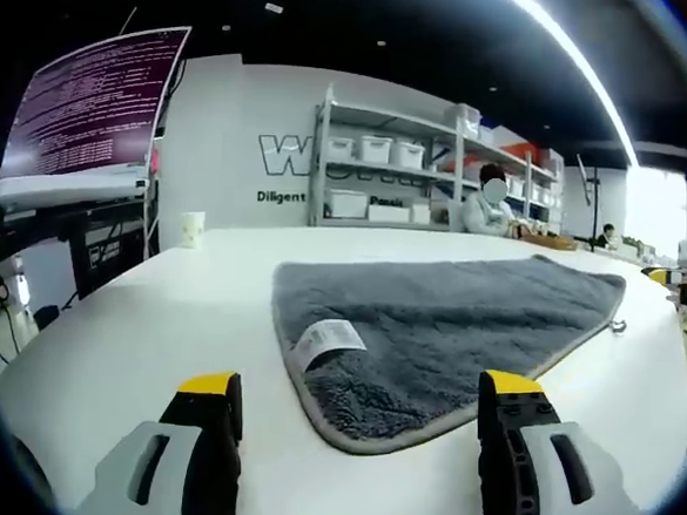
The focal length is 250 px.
Query: Guess how far the point at (352, 92) is from the lens. A rough figure will do.
Result: around 8 feet
Query: does the point at (249, 341) sit further than 0.26 feet away from the lens
Result: yes
Query: Quick check: how far is the point at (249, 341) from the point at (431, 161)? A rough figure will do.
Result: around 11 feet
Query: Judge whether the point at (557, 175) lies more than 7.9 feet away from the camera.
Result: yes
Query: Give me the difference in range between the point at (406, 197) and the point at (356, 162), the first being farther. A rough figure will do.
Result: around 3 feet
Query: Can you tell how far the point at (184, 97) is from the camera? A rough figure will do.
Result: around 6 feet
Query: how far the point at (352, 92) from the point at (406, 197)
A rough figure will do.
Result: around 5 feet
Query: I want to know how far the point at (431, 161) is from the camera. A rough figure will do.
Result: around 10 feet
